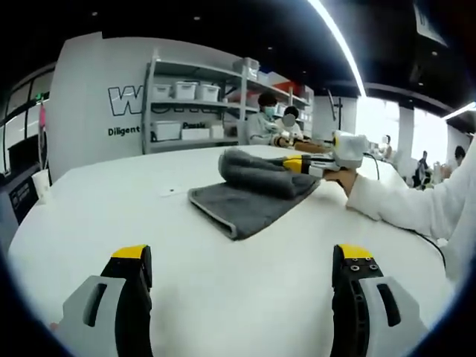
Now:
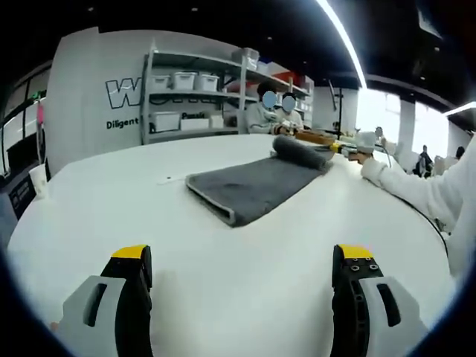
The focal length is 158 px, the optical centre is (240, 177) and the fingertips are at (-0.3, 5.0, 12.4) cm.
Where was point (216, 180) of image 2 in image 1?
[217, 194]
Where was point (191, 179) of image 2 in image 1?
[193, 193]
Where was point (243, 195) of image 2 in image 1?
[243, 209]
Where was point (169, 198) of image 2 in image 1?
[171, 210]
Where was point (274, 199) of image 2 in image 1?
[273, 213]
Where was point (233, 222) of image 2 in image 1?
[235, 236]
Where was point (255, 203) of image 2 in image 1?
[255, 217]
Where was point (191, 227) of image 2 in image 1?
[194, 241]
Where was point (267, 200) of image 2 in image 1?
[266, 214]
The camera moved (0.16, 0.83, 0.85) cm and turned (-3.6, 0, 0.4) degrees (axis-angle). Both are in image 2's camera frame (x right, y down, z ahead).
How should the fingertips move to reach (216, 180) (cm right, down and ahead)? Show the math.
In image 1: (217, 194)
Lens distortion: small
Without the rotation = (217, 194) rotated by (3.6, 0, -0.4) degrees = (217, 184)
Disparity in y = 184 − 180 = 4 px, too small to triangulate
Depth by eye ≈ 29.6 cm
Right of the camera ≈ -4.7 cm
Down from the camera ≈ 0.5 cm
From the fingertips = (right, down, depth) − fingertips = (-4.7, 0.5, 29.6) − (-0.3, 5.0, 12.4) = (-4.4, -4.5, 17.2) cm
Would closing now pinch that exact spot? no
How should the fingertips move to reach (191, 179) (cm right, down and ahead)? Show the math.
In image 1: (193, 193)
Lens distortion: small
Without the rotation = (193, 193) rotated by (3.6, 0, -0.4) degrees = (193, 183)
Disparity in y = 183 − 179 = 4 px, too small to triangulate
Depth by eye ≈ 28.6 cm
Right of the camera ≈ -9.3 cm
Down from the camera ≈ 0.3 cm
From the fingertips = (right, down, depth) − fingertips = (-9.3, 0.3, 28.6) − (-0.3, 5.0, 12.4) = (-9.0, -4.7, 16.2) cm
Would closing now pinch that exact spot? no
